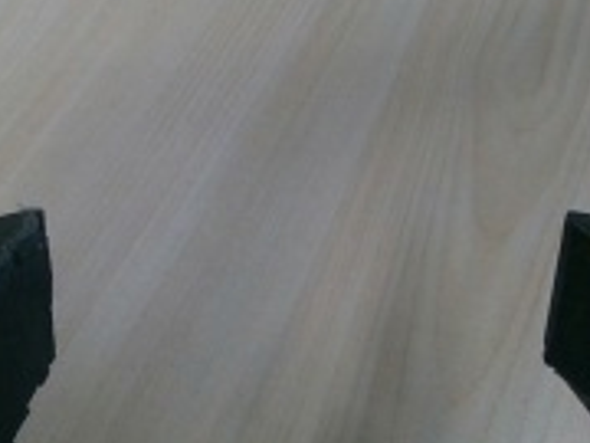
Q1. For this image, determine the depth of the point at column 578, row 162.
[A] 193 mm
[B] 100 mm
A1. [A] 193 mm

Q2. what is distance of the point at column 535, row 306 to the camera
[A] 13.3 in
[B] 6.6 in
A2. [B] 6.6 in

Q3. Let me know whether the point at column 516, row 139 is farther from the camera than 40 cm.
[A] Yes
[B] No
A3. [B] No

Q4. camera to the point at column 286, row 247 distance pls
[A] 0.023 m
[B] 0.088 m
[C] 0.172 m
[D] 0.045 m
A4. [C] 0.172 m

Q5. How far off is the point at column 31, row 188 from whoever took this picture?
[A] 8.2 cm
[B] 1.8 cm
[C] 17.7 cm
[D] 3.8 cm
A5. [C] 17.7 cm

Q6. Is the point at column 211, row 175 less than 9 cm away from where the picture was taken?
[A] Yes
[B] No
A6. [B] No

